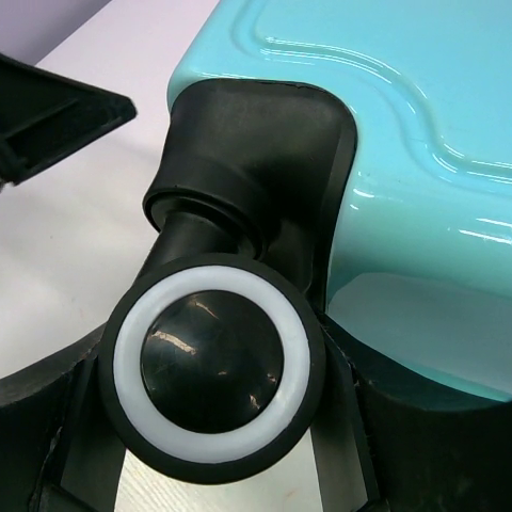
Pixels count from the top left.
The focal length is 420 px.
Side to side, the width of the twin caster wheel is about 51 millimetres.
